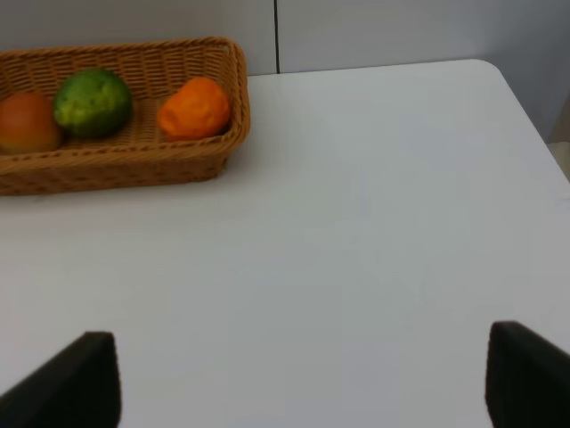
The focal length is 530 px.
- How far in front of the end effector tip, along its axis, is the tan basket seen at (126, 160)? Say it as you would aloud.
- Three hundred seventy-two millimetres
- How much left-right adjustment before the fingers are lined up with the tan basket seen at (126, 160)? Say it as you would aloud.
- One hundred forty-five millimetres left
